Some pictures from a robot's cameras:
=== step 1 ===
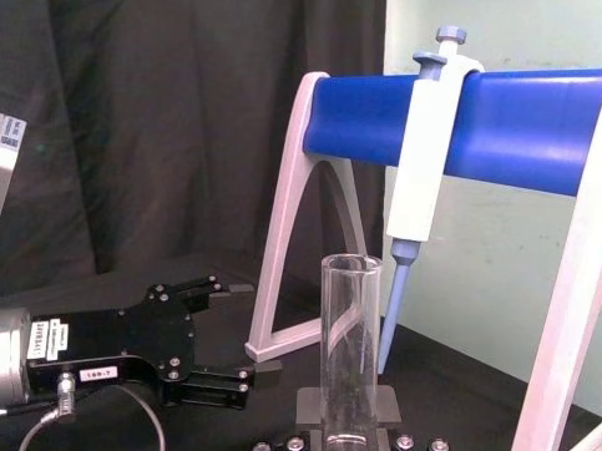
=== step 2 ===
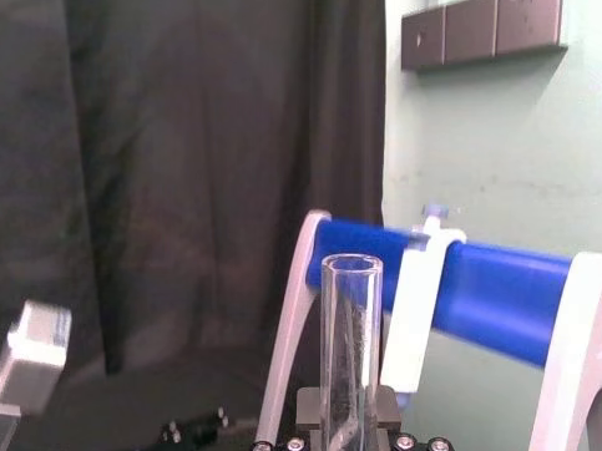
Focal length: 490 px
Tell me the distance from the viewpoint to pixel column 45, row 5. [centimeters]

about 61.1 cm

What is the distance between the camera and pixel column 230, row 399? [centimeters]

about 66.8 cm

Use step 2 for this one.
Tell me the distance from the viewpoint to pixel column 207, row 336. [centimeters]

about 84.0 cm

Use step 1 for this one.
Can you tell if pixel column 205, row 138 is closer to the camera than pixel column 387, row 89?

no

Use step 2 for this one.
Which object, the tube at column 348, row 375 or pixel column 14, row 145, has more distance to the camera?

pixel column 14, row 145

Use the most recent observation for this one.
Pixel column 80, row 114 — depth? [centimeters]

about 66.3 cm

